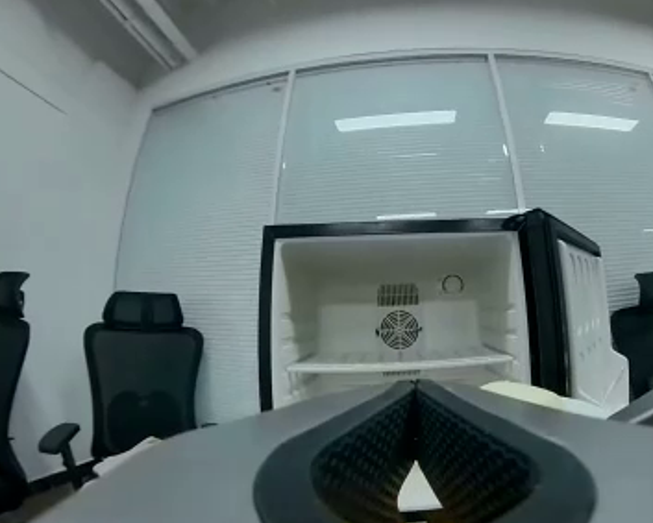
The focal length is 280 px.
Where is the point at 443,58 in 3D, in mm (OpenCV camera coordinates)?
(568, -1125, 1208)

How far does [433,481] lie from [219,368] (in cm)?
132.3

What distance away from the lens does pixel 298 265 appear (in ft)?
1.626

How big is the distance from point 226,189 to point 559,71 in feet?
6.302

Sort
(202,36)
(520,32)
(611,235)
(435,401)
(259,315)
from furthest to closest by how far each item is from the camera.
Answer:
(202,36) → (520,32) → (611,235) → (259,315) → (435,401)

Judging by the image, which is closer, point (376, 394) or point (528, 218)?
point (376, 394)

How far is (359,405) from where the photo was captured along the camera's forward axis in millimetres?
89

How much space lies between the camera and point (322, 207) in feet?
4.038

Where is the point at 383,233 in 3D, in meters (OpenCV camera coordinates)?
(0.082, -0.040, 0.398)

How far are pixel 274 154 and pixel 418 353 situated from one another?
3.930 ft

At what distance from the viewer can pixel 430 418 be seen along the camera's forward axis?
0.090 metres

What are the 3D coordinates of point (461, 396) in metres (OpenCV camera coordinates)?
(0.044, 0.049, 0.084)

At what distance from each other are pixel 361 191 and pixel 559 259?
0.960m

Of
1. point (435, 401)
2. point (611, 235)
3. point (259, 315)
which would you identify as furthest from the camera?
point (611, 235)

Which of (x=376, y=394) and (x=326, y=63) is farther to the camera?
(x=326, y=63)

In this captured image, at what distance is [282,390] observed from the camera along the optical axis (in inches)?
16.11

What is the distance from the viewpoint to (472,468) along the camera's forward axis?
0.217 feet

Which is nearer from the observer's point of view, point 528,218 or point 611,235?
point 528,218

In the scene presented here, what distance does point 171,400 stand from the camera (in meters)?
1.085

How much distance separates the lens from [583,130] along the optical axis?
0.893 metres

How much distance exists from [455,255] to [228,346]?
1.102 m

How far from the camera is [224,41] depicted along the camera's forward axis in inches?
69.45

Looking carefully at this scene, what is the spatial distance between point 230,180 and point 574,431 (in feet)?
5.111
